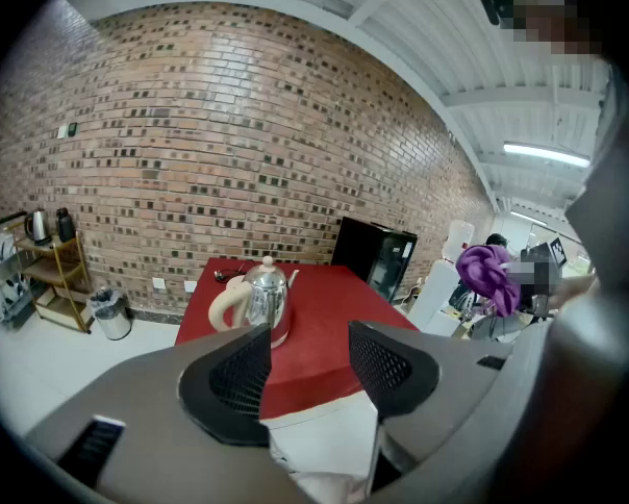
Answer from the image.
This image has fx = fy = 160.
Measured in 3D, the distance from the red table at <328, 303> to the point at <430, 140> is one hundred ninety-six centimetres.
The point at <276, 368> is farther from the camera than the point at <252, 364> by twenty-four centimetres.
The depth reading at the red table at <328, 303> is sixty centimetres.
